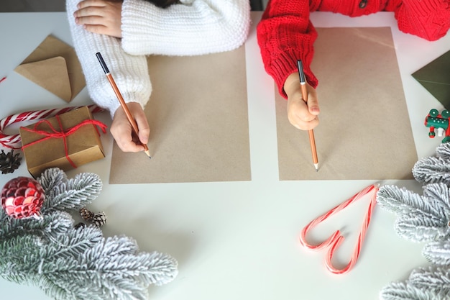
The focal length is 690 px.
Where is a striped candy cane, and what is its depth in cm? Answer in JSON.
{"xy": [337, 234], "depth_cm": 104.0}
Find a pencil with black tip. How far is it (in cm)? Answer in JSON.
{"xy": [305, 99], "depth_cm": 103.6}
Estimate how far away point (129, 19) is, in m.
1.16
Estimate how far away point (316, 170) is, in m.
1.10
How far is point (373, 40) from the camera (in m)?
1.23
